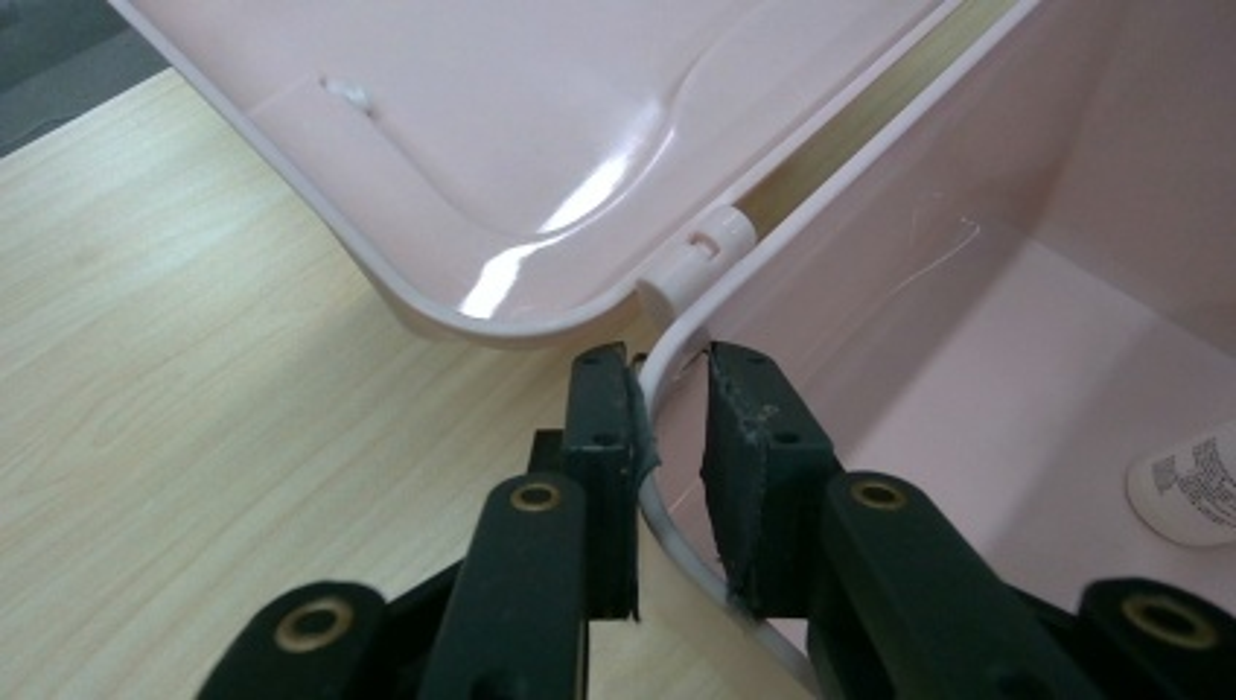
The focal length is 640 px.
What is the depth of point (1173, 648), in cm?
5.2
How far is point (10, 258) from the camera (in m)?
0.264
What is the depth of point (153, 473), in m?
0.219
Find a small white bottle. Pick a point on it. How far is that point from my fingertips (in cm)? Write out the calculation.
Where the fingertips would meet: pixel (672, 392), depth ≈ 11.4 cm
Small white bottle: pixel (1182, 482), depth ≈ 19.0 cm
Ahead = object depth - fingertip depth = 19.0 - 11.4 = 7.6 cm
Right of the fingertips ≈ 16.1 cm
Down from the fingertips ≈ 3.3 cm
Straight-line distance = sqrt(ahead^2 + right^2 + down^2) = sqrt(7.6^2 + 16.1^2 + 3.3^2) = 18.1 cm
